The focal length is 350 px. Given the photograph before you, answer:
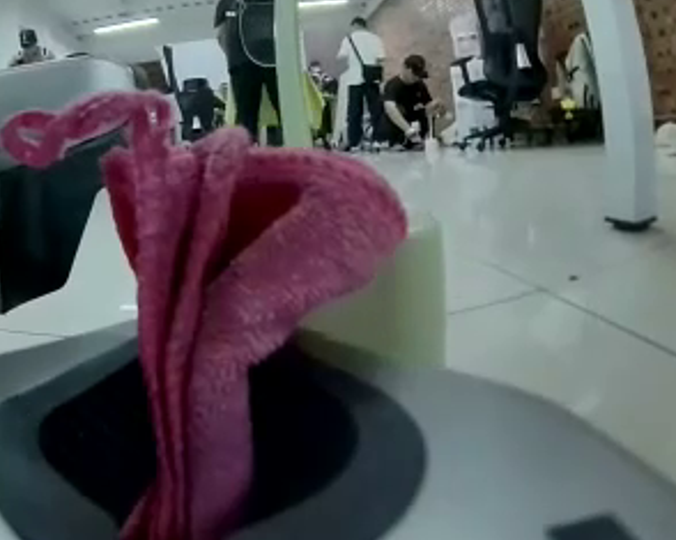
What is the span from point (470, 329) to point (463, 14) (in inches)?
166.84

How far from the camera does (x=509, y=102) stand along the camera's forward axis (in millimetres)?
2110

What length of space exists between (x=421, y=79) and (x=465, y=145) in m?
0.935

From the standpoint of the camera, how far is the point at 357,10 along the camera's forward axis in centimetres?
506.7

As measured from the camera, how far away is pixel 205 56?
5576mm

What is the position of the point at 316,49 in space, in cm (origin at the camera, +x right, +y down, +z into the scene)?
(-14.4, -355.2, 504.5)

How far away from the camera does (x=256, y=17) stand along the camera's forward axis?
5.431ft

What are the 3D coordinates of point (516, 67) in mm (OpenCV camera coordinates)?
(1199, -1124, 1974)

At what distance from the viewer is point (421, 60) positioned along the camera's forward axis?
9.629 ft

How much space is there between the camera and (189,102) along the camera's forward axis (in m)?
3.727

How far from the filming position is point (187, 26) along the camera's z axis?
14.827 feet

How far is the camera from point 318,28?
490.4 cm

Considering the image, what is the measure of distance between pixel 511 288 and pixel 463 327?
0.282ft

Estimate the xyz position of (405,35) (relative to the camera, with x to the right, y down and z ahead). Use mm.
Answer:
(1214, -3211, 4457)

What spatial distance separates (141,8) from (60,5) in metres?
1.408

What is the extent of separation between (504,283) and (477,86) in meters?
2.329

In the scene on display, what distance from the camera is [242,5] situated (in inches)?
63.91
